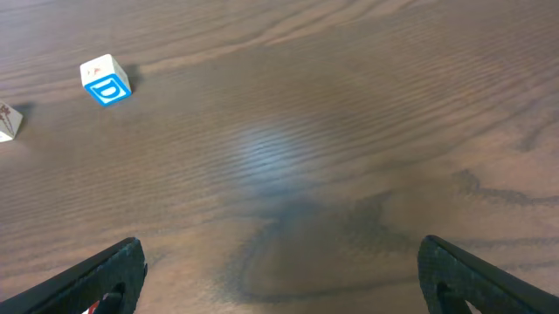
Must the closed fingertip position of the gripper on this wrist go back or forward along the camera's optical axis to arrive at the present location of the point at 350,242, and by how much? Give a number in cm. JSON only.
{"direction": "forward", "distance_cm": 8.6}

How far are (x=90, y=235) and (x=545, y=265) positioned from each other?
294 millimetres

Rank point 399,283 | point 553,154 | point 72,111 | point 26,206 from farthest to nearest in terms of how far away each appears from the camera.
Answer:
point 72,111
point 26,206
point 553,154
point 399,283

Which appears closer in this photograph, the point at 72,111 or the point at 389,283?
the point at 389,283

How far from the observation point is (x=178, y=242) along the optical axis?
0.195 meters

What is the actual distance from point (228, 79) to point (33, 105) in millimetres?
203

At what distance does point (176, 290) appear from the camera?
179 millimetres

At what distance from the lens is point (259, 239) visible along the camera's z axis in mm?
189

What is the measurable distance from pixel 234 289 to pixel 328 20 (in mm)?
265

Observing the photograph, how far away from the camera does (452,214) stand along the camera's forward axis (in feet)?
0.595

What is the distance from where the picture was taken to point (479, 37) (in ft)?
0.834

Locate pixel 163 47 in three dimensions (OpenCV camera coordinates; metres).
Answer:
(-0.123, -0.117, 0.305)

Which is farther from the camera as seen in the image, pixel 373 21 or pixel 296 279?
pixel 373 21

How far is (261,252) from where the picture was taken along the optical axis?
0.185 metres

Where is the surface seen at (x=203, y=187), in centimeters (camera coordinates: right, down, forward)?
(-5.5, 2.4, 21.4)

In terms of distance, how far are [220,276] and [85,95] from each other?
23.3 centimetres

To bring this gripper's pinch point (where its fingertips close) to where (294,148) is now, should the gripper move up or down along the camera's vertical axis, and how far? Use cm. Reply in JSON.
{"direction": "up", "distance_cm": 4.0}

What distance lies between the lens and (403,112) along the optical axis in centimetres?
22.5

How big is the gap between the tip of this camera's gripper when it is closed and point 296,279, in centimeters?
9.0

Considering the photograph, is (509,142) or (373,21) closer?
(509,142)

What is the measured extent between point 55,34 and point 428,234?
452 millimetres

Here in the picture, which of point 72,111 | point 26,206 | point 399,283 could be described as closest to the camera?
point 399,283

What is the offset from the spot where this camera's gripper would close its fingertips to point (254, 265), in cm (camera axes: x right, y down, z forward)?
(-1.4, 3.6, 8.6)

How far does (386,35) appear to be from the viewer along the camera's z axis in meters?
0.270

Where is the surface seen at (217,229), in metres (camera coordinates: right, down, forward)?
(-0.041, 0.051, 0.196)

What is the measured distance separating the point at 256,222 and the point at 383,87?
0.154 m

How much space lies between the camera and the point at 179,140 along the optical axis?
0.783ft
